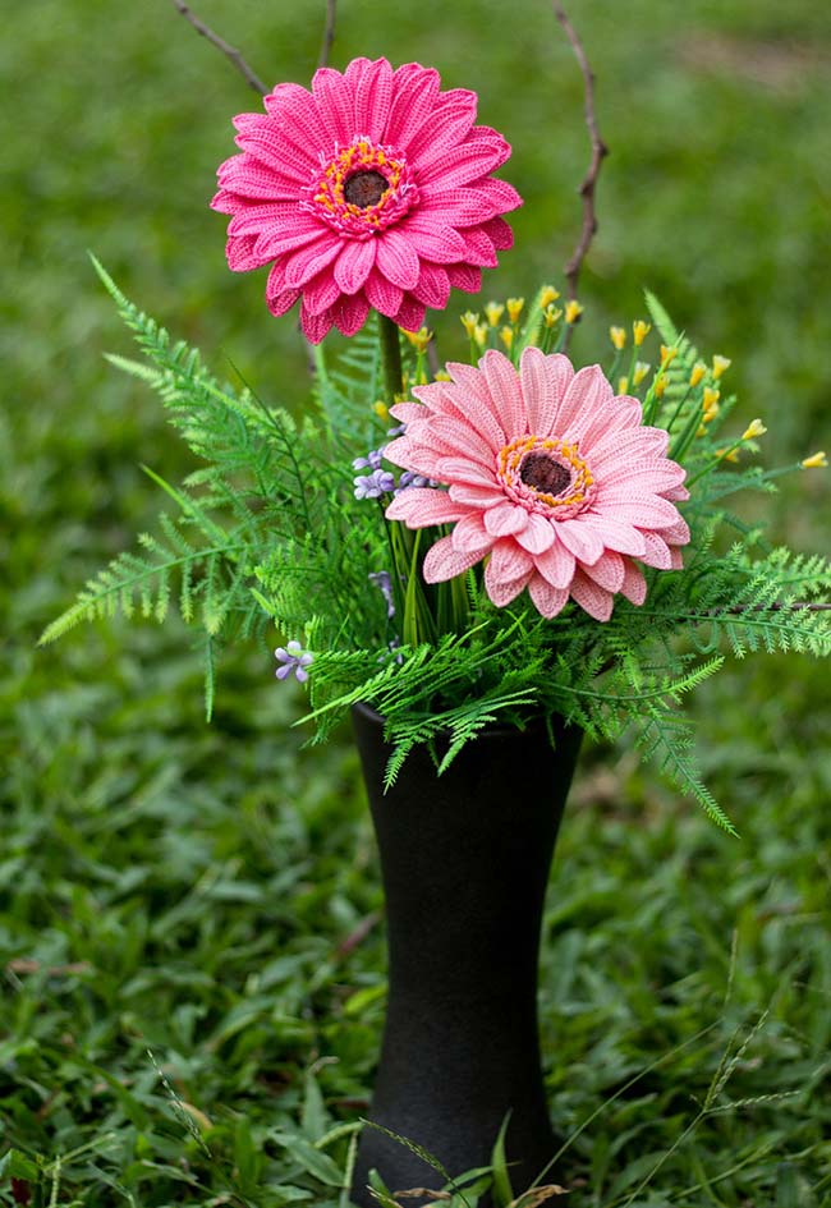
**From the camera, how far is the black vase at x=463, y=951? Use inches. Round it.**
About 35 in from the camera.

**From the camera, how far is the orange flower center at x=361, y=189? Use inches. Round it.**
About 32 in from the camera.

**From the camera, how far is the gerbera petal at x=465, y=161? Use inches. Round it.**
About 32 in from the camera.

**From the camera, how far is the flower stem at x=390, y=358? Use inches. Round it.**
About 33 in from the camera.

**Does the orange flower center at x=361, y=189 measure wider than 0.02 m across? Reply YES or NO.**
YES

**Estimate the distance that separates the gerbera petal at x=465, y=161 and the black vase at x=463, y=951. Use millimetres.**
Roughly 343 mm in a straight line.

